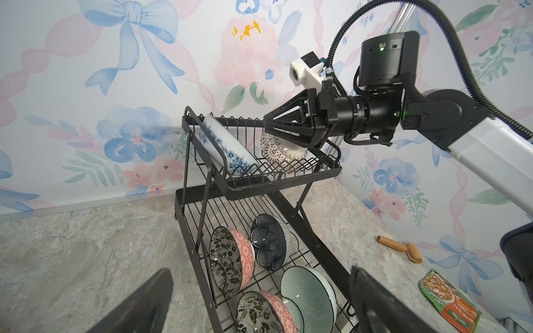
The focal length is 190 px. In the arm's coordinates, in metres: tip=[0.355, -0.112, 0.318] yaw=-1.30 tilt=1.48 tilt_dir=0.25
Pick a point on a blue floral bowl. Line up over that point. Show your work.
Blue floral bowl: at (241, 161)
Where the gripper would land: below the image
Gap right in the image ≈ -0.018 m
Gap up in the image ≈ 0.185 m
Image right, in the arm's axes = (cos(yaw), sin(yaw)) = (cos(-1.30), sin(-1.30)) = (0.267, -0.964)
Image up, in the arm's axes = (-sin(yaw), cos(yaw)) = (0.964, 0.267)
Move = gap right × image right + gap up × image up = -0.018 × (0.267, -0.964) + 0.185 × (0.964, 0.267) = (0.174, 0.067) m
Target = tip + move = (0.355, -0.112) + (0.174, 0.067) = (0.529, -0.045) m
Distance to move = √(0.174² + 0.067²) = 0.186 m
Lined up to begin with (within 0.02 m)? 0.186 ≥ 0.02, so no
